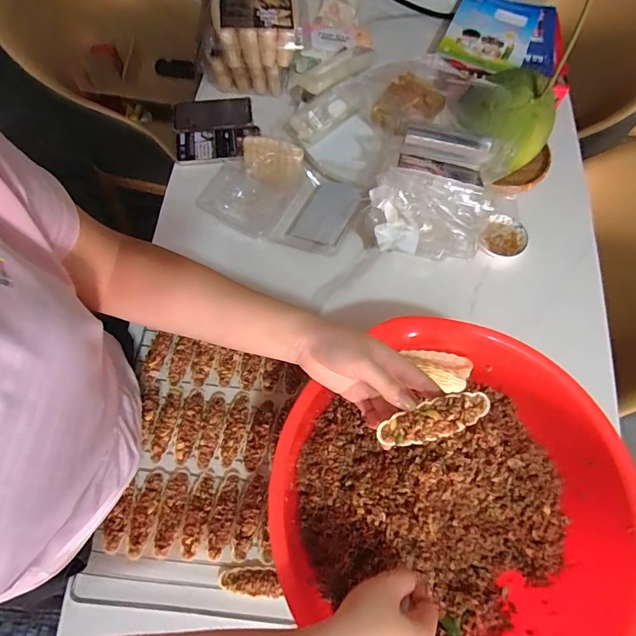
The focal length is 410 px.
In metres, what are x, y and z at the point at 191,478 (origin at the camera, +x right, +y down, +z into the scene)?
(-0.179, 0.227, 0.574)

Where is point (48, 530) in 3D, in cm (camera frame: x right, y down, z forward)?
(-18.9, 14.9, 28.4)

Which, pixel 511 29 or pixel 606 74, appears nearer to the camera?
pixel 511 29

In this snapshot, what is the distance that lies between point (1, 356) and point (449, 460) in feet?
1.390

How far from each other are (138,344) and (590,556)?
2.190 feet

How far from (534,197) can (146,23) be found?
1232 mm

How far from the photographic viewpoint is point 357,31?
917 mm

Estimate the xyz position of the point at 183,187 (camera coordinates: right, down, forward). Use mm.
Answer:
(-260, -254, 786)

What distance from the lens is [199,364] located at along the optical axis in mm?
625

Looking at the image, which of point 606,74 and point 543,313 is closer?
point 543,313

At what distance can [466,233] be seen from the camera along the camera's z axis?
2.010 feet

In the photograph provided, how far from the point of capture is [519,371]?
0.500 m

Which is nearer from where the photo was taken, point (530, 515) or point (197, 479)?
point (530, 515)

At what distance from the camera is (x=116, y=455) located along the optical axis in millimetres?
433

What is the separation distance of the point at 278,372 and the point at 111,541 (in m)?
0.310

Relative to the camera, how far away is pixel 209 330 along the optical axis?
40.9 cm

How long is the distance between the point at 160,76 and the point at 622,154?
51.90 inches

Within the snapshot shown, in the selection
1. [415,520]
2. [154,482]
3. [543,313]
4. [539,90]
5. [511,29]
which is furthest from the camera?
[511,29]

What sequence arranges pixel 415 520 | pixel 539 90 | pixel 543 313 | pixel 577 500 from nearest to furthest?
1. pixel 415 520
2. pixel 577 500
3. pixel 539 90
4. pixel 543 313

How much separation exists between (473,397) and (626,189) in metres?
0.797

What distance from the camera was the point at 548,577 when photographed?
480 mm

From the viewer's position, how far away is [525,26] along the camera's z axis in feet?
2.955

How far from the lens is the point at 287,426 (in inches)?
18.10
